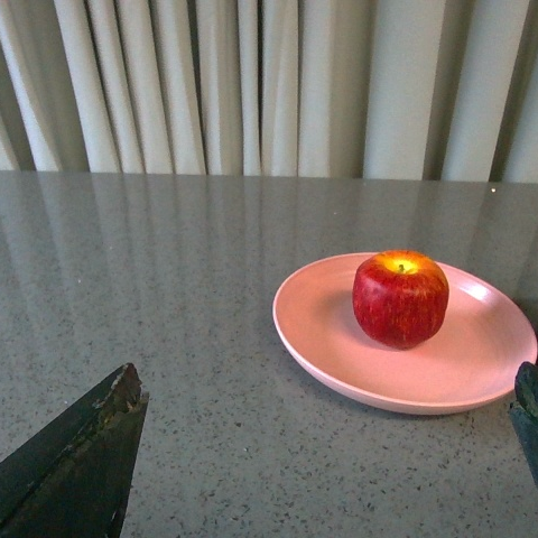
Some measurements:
For alignment with the apple, would you move the gripper left or right? right
What forward advance puts the fingertips level with the apple? Use inches. 7.2
